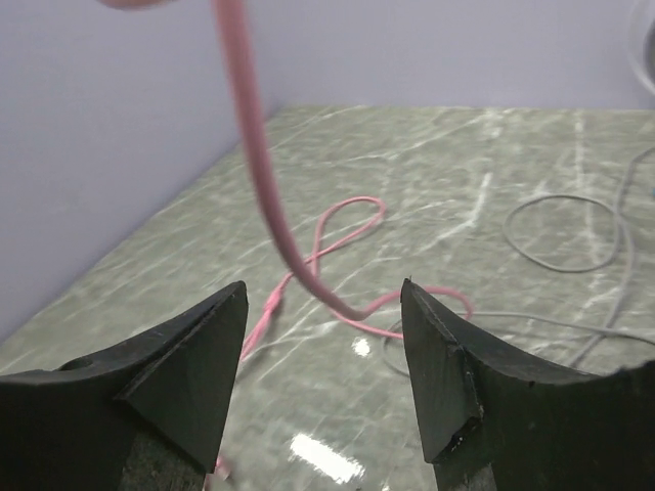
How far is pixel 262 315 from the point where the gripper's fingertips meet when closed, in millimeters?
288

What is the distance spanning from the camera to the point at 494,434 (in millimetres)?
62

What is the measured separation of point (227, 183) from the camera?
654 millimetres

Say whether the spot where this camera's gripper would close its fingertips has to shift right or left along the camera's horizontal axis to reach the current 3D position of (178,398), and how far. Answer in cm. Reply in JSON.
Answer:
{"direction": "left", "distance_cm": 2.9}

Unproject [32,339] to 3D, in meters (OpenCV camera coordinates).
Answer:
(-0.377, 0.119, 0.495)

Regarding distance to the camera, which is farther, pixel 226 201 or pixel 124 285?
pixel 226 201

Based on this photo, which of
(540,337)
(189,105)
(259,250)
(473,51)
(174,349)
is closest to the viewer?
(174,349)

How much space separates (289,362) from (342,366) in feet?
0.17

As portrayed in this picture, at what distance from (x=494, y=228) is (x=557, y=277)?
8.6cm

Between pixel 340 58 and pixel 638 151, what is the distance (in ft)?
1.55

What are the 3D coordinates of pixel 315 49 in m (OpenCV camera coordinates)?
(-0.035, -0.347, 0.717)

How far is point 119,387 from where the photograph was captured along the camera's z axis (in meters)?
0.07

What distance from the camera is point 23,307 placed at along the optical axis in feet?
1.71

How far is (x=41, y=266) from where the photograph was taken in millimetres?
533

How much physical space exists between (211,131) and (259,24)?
0.22 meters

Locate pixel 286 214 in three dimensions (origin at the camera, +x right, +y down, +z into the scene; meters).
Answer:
(-0.066, -0.039, 0.545)

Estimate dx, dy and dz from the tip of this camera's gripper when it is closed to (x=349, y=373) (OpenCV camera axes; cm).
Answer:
(1.8, 9.4, 19.7)

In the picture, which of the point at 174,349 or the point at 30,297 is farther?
the point at 30,297

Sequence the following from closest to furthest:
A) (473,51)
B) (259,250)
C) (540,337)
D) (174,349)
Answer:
1. (174,349)
2. (540,337)
3. (259,250)
4. (473,51)

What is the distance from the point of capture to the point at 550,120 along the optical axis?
54.7 centimetres

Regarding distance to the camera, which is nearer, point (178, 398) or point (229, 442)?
point (178, 398)

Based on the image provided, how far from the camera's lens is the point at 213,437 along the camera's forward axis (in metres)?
0.11

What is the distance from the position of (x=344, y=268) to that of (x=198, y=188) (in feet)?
1.15

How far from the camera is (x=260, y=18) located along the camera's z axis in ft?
2.41

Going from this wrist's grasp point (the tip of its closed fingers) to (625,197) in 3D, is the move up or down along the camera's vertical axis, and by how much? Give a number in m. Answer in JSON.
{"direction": "up", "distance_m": 0.065}

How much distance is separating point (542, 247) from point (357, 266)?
18.6cm

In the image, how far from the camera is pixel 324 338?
38.0 centimetres
